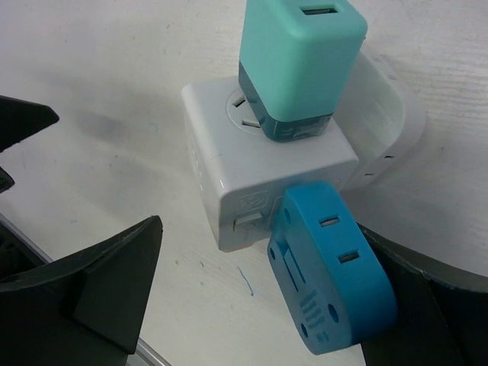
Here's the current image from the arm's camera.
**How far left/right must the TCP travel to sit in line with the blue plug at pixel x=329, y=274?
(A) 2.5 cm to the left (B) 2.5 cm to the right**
B

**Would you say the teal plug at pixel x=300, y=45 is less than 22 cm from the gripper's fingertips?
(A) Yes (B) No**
A

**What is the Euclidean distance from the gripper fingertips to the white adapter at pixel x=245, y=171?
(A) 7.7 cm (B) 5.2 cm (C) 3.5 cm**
B

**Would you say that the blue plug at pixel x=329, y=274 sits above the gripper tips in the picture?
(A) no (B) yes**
A

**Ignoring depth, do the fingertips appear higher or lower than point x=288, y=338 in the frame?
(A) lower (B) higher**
B

